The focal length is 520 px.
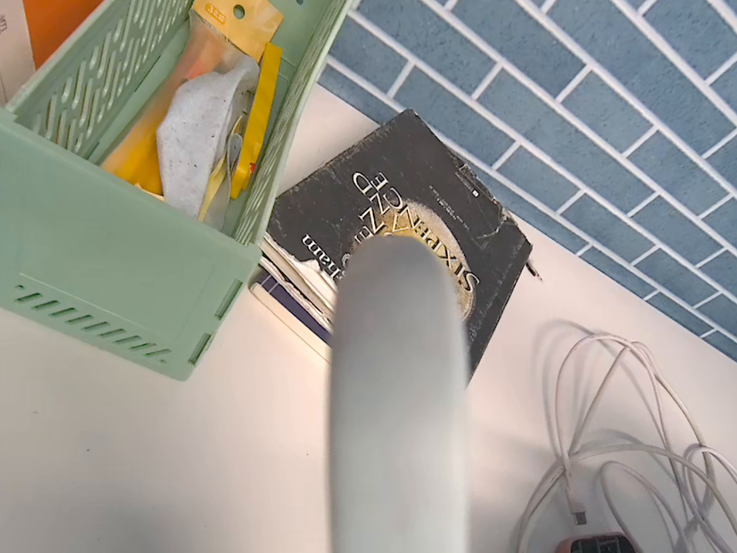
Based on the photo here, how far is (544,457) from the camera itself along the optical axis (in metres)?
0.345

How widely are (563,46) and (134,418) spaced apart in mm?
401

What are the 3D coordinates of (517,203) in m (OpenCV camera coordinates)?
(0.153, -0.067, 0.540)

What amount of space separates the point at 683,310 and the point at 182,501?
63.2cm

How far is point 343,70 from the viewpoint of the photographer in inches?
18.02

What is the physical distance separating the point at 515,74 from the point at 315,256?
0.873ft

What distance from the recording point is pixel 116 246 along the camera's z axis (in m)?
0.187

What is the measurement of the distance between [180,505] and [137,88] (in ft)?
0.691

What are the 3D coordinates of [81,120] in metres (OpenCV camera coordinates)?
(-0.122, -0.060, 0.235)

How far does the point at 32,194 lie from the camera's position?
0.577ft

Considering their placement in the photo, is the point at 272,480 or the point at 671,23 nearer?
the point at 272,480

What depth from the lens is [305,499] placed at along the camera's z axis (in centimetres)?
23.9

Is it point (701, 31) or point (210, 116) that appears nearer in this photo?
point (210, 116)

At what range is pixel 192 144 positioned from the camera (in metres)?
0.272

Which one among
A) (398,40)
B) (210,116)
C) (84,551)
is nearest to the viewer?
(84,551)

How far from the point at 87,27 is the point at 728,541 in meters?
0.547

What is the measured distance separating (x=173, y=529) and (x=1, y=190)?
0.422 feet

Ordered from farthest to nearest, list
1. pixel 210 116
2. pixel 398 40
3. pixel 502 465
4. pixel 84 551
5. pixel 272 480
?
pixel 398 40 → pixel 502 465 → pixel 210 116 → pixel 272 480 → pixel 84 551

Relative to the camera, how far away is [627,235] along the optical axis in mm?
556

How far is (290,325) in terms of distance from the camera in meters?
0.288

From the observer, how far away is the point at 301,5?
373mm

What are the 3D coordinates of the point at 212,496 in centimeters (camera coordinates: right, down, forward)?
(-6.6, 8.9, 21.7)

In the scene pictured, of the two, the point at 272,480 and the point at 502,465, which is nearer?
the point at 272,480
